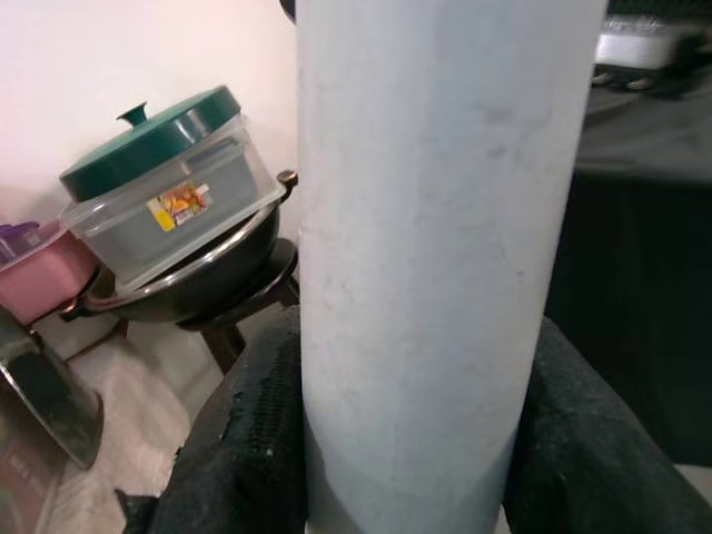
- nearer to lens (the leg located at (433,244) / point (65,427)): the leg located at (433,244)
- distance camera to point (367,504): 2.6 in
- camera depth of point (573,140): 2.7 in
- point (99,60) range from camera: 32.8 in
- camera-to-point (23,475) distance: 21.4 in
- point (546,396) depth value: 2.6 in
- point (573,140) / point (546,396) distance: 1.5 in
